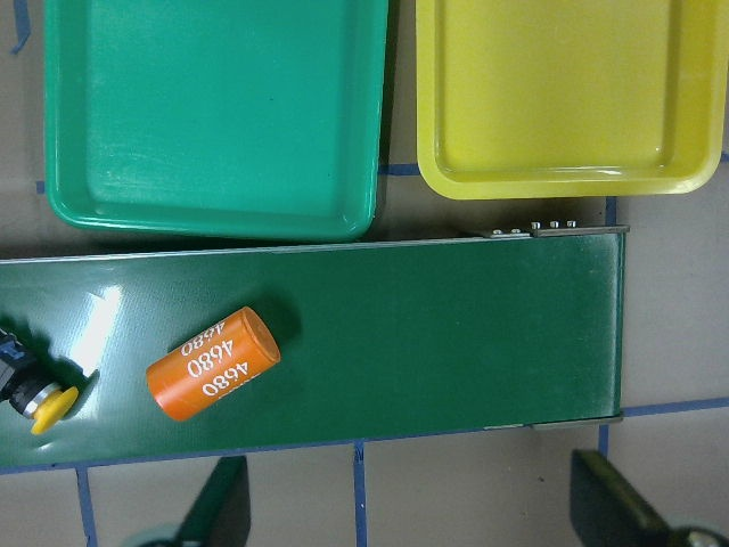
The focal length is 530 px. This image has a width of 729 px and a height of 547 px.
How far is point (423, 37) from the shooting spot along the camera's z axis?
409mm

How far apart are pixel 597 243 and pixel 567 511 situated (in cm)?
28.0

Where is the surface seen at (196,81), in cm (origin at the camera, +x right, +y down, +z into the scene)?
(-14.0, -15.1, 42.3)

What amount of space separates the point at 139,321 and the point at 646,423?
0.47 meters

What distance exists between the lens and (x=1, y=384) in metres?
0.36

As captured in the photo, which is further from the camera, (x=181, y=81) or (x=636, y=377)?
(x=636, y=377)

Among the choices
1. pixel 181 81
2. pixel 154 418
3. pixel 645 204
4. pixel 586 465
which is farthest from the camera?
pixel 645 204

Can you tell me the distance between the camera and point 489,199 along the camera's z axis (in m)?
0.46

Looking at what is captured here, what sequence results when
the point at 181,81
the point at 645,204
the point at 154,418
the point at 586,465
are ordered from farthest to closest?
the point at 645,204, the point at 181,81, the point at 154,418, the point at 586,465

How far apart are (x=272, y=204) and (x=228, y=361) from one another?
0.470ft

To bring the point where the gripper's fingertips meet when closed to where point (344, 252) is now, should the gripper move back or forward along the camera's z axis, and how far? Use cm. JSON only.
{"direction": "forward", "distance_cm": 23.0}

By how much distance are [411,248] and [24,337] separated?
0.939ft

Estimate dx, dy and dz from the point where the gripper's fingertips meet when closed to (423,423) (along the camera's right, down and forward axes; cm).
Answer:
(3.0, 6.0, 25.4)

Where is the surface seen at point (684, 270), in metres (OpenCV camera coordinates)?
(0.293, 0.001, 0.492)

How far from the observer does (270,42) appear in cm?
42.3

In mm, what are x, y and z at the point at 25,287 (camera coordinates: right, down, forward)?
(-244, 12, 370)

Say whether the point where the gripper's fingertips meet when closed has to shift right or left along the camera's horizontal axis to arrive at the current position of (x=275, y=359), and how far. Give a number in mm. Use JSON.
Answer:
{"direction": "left", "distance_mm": 79}

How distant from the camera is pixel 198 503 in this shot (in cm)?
11.8

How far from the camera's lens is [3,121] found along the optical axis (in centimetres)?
41.5

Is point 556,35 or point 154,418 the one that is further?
point 556,35

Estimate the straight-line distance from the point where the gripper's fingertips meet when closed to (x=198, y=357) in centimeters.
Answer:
24.5

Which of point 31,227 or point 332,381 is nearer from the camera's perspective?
point 332,381

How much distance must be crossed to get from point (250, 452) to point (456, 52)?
1.277ft

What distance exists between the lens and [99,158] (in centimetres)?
42.3

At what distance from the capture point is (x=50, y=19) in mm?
385

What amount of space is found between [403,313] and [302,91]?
0.20 metres

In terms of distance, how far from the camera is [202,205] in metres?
0.44
